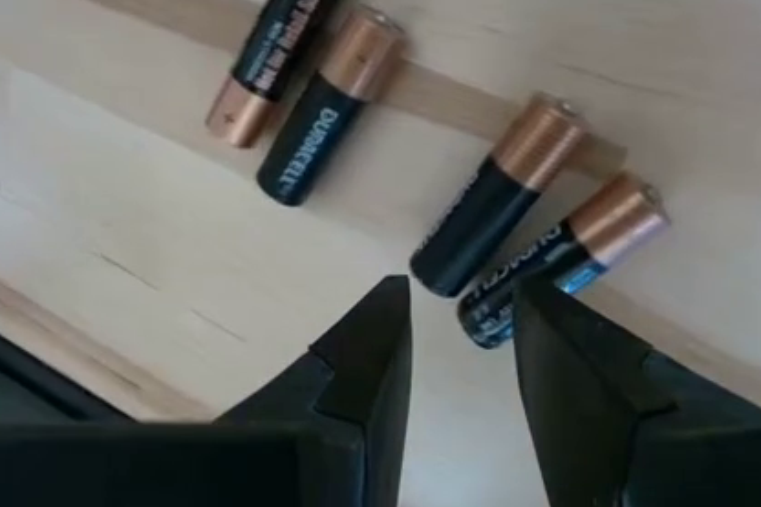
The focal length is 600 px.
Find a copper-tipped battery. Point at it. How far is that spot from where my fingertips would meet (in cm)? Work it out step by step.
Where the fingertips would meet: at (458, 306), depth ~ 10.9 cm
Copper-tipped battery: at (522, 167), depth ~ 11.9 cm
Ahead = object depth - fingertip depth = 11.9 - 10.9 = 1.0 cm
Right of the fingertips ~ 1.4 cm
Down from the fingertips ~ -2.6 cm
Total distance = sqrt(ahead**2 + right**2 + down**2) = sqrt(1.0**2 + 1.4**2 + (-2.6)**2) = 3.1 cm
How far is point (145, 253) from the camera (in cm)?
17.6
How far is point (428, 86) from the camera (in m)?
0.133
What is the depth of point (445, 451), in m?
0.156
